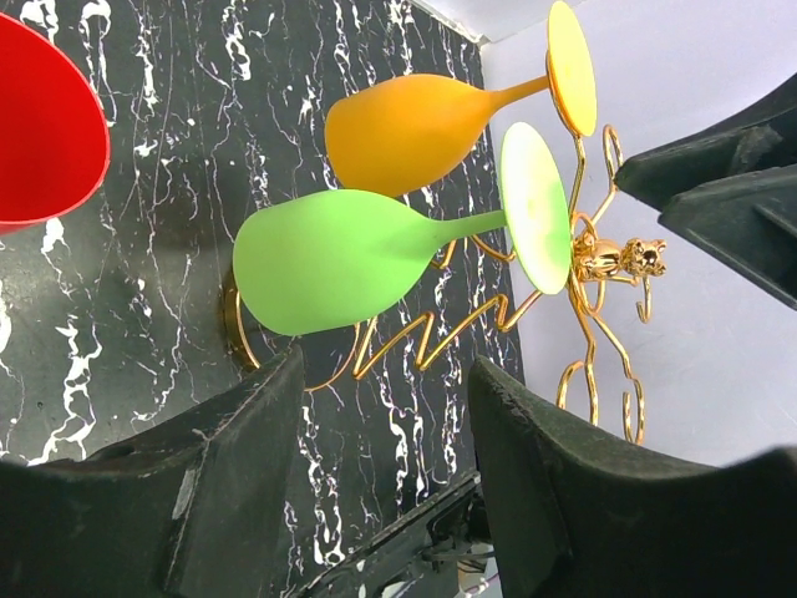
If someone who confuses left with right were asked to point at the object on the left here, which would they point at, the red cup or the disc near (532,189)? Format: JSON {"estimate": "the disc"}
If I put my fingers on the left side of the red cup, from the camera's view, are they between the red cup and the disc? Format: JSON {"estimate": "no"}
